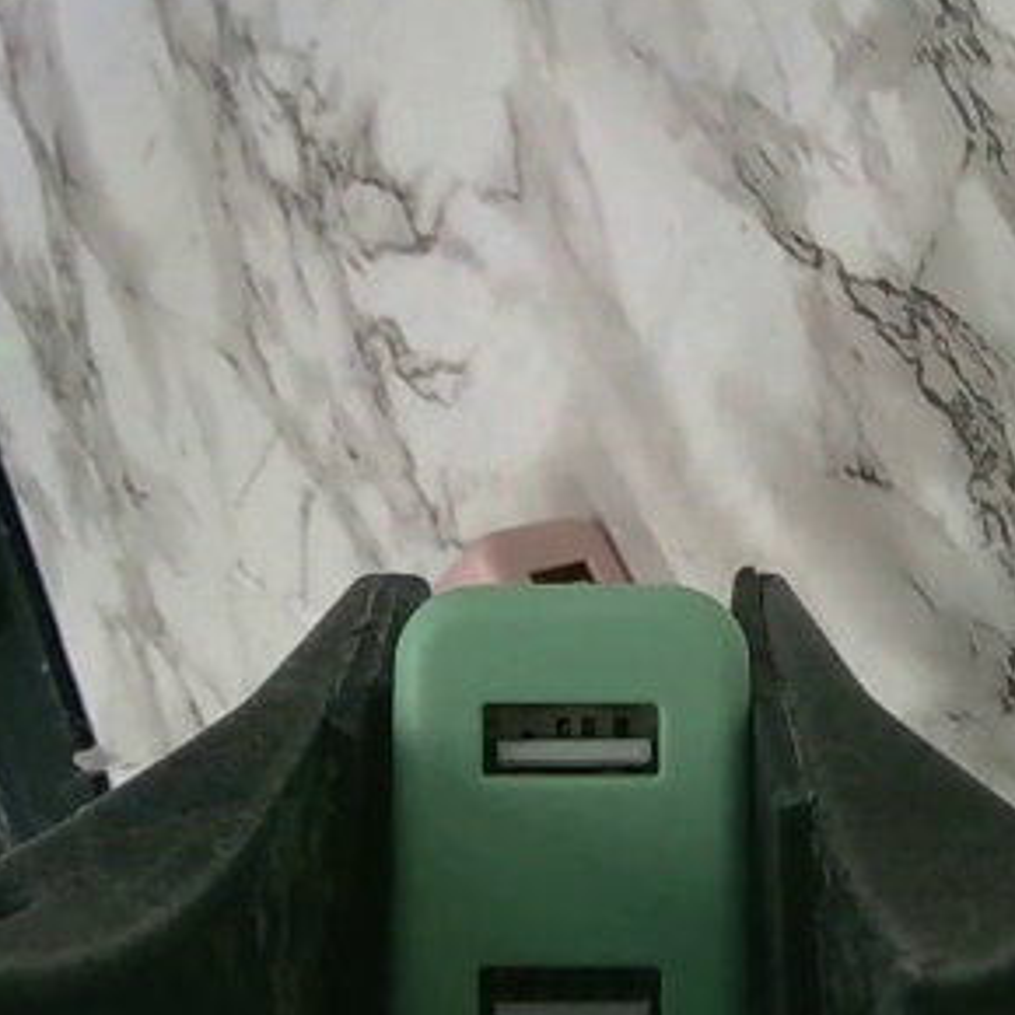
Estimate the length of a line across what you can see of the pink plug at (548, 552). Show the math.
Physical span ≈ 2.6 cm
Opposite edges: (462, 555), (616, 550)
Span in the image = sqrt((616 - 462)^2 + (555 - 550)^2) = 154 px
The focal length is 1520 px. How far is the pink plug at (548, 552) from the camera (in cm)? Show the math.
Distance = focal length * physical span / span in the image = 1520 * 2.6 / 154 = 25.7 cm
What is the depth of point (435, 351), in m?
0.279
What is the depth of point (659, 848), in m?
0.080
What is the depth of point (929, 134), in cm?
19.4
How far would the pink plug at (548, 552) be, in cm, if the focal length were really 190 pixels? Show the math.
Distance = focal length * physical span / span in the image = 190 * 2.6 / 154 = 3.2 cm
